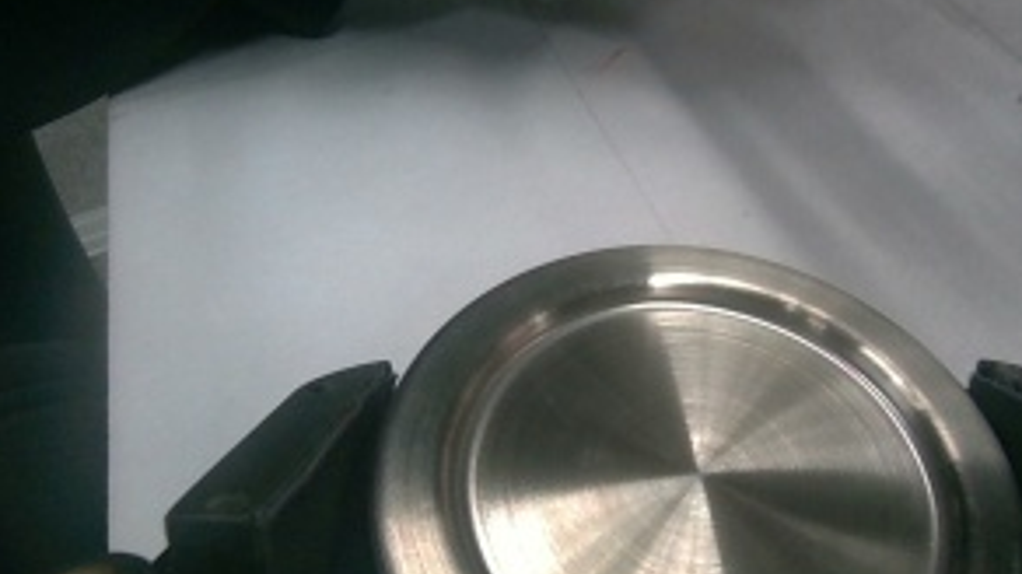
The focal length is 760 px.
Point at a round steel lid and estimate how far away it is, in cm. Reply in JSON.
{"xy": [701, 533], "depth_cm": 7.4}
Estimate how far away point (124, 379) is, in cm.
14.0
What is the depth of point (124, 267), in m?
0.16
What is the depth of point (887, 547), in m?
0.07
